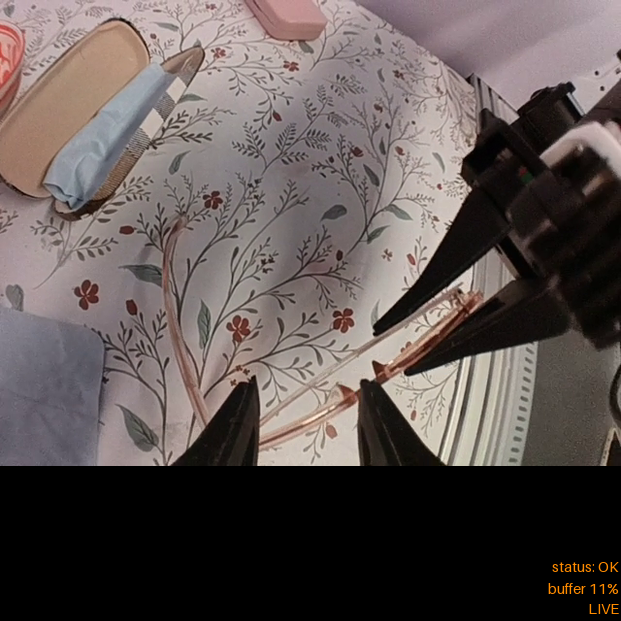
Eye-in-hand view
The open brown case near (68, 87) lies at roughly 6.9 inches from the camera.
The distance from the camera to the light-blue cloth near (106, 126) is 7.4 inches.
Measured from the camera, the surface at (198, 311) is 7.4 inches away.
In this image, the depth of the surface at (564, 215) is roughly 1.6 inches.
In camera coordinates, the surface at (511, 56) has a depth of 18.4 inches.
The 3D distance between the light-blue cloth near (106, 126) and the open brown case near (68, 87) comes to 1.8 inches.
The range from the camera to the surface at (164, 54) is 10.1 inches.
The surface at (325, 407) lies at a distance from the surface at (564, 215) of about 7.7 inches.
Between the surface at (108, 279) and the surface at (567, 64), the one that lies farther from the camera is the surface at (567, 64).
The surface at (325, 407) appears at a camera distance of 7.6 inches.
